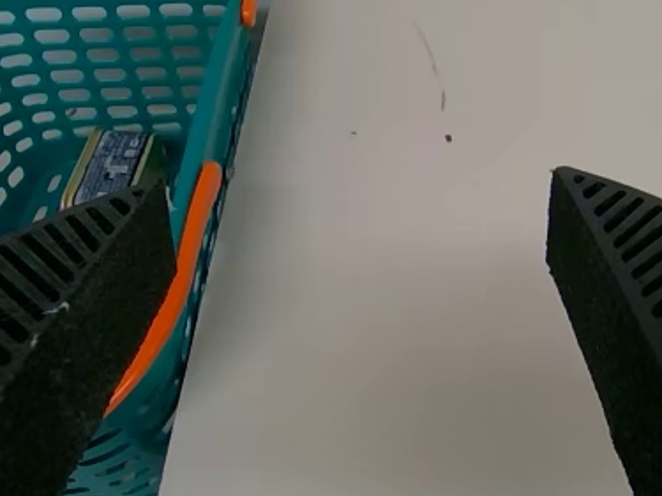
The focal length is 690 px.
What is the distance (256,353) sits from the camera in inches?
13.57

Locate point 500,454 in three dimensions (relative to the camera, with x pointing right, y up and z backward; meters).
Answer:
(0.074, -0.089, -0.300)

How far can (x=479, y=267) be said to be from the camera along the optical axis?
0.362 m

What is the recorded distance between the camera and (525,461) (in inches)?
11.69

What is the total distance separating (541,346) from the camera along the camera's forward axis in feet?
1.078

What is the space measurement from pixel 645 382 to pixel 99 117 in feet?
1.966

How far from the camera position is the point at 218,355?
0.346 m

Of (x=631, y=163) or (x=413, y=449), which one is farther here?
(x=631, y=163)

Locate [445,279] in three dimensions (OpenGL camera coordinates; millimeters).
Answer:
(60, -16, -360)

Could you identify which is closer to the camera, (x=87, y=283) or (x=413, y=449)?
(x=87, y=283)

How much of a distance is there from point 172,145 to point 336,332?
1.116 feet

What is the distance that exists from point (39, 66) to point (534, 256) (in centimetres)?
43.5

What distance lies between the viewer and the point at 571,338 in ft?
1.079

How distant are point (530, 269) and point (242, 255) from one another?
0.155m

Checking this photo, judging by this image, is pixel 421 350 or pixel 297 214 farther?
pixel 297 214

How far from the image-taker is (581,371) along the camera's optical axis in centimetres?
31.7

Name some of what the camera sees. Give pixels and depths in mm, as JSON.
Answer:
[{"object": "teal basket", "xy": [210, 76], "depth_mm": 366}]

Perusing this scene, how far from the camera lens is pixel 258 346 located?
347mm
